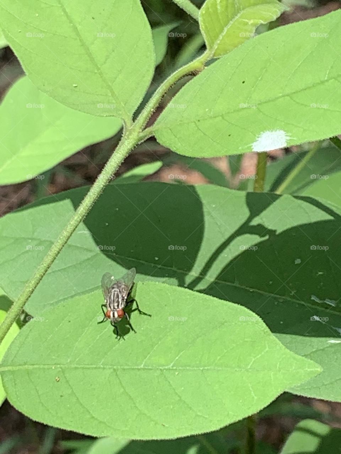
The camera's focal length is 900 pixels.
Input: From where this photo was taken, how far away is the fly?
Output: 143 mm.
